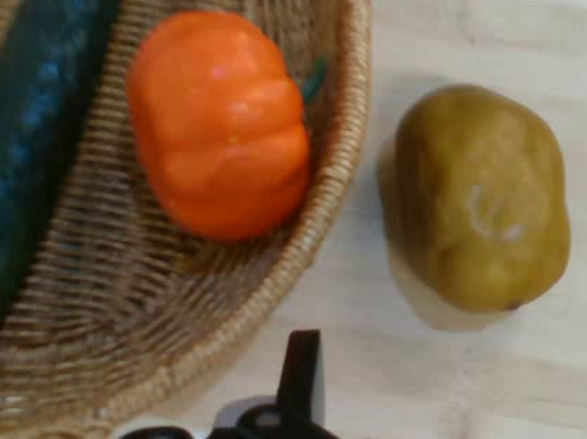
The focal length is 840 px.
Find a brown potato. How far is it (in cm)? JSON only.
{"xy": [478, 198], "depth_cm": 30.7}
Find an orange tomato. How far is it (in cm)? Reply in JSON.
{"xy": [218, 123], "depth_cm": 27.6}
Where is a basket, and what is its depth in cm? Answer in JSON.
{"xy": [321, 174], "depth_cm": 28.3}
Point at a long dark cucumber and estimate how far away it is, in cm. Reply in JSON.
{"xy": [13, 137], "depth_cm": 30.5}
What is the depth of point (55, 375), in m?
0.32
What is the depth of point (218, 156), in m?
0.28
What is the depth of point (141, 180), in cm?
34.9
